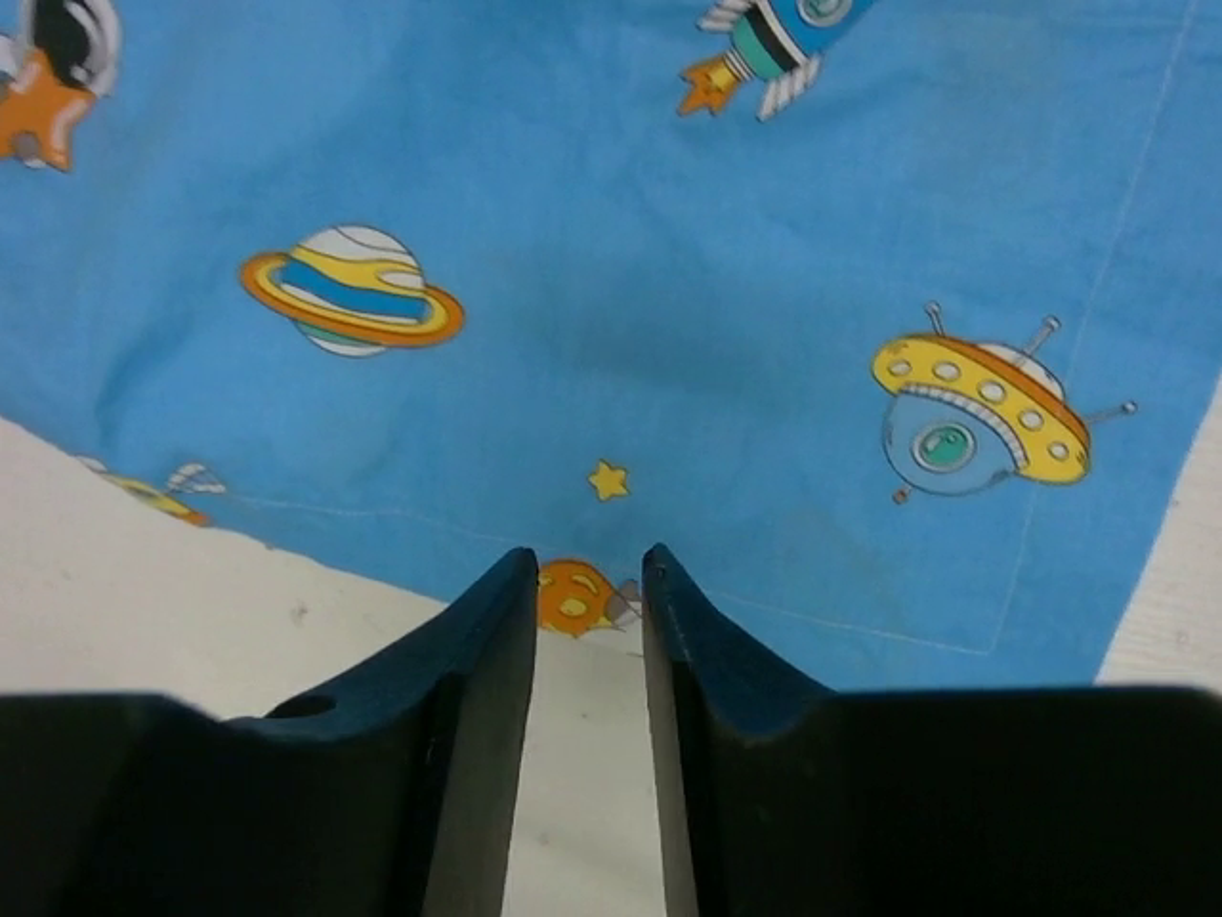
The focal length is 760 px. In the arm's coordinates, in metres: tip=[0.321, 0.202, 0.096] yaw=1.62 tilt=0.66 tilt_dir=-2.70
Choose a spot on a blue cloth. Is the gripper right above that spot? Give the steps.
Blue cloth: at (669, 295)
Spot straight below the gripper: (662, 472)
Offset right in the image ≈ 0.002 m
Offset up in the image ≈ 0.048 m
Image right, in the arm's axes = (cos(yaw), sin(yaw)) = (cos(1.62), sin(1.62)) = (-0.049, 0.999)
Image up, in the arm's axes = (-sin(yaw), cos(yaw)) = (-0.999, -0.049)
Move = offset right × image right + offset up × image up = 0.002 × (-0.049, 0.999) + 0.048 × (-0.999, -0.049) = (-0.048, 0.000) m
Target = tip + move = (0.321, 0.202) + (-0.048, 0.000) = (0.273, 0.202) m
Distance to move = √((-0.048)² + 0.000²) = 0.048 m
Lined up (within 0.02 m)? 0.048 ≥ 0.02, so no
